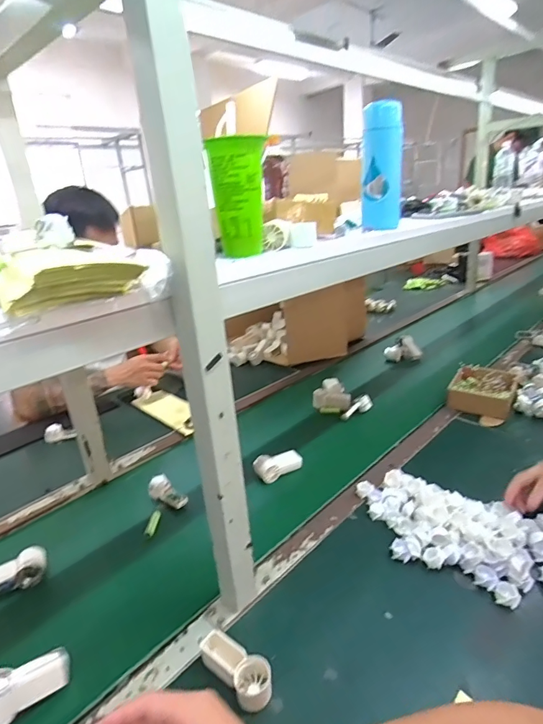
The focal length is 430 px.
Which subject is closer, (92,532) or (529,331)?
(92,532)

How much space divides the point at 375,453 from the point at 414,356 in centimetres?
41.3

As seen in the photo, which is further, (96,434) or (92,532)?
(96,434)

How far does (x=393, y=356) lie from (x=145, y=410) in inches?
30.95

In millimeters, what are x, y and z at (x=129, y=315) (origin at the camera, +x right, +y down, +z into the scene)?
(-145, -47, 435)

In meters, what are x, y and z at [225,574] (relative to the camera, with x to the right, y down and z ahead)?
(-0.062, 0.282, 0.567)

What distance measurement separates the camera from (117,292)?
0.380 meters

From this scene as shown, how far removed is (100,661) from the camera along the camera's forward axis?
26.97 inches

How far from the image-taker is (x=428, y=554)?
2.057ft

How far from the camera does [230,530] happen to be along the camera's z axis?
531 mm

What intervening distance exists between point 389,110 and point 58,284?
2.110 feet

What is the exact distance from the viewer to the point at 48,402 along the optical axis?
3.600ft

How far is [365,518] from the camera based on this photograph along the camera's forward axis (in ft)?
2.371

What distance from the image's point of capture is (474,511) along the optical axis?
0.673m

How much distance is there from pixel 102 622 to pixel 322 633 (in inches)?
14.49

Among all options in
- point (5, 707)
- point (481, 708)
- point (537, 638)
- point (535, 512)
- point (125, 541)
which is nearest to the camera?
point (481, 708)

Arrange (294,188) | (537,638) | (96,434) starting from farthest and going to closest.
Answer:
(294,188) → (96,434) → (537,638)

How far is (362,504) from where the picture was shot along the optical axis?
0.743m

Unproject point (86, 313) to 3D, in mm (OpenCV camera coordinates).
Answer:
(-160, -42, 368)

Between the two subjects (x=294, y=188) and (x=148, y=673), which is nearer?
(x=148, y=673)

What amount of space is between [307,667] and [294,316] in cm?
91.9

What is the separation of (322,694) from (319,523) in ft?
0.750

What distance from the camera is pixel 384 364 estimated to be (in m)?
1.392
